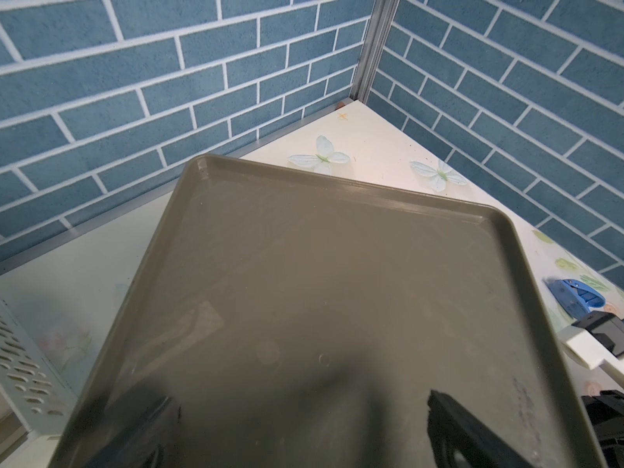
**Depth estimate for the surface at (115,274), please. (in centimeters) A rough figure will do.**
32 cm

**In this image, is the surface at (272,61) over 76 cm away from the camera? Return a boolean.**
false

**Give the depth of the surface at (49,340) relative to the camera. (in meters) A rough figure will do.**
0.27 m

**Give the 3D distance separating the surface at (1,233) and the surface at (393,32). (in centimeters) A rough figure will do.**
70 cm

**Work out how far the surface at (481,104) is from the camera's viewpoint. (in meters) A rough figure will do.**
0.51 m

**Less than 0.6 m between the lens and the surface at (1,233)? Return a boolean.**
true

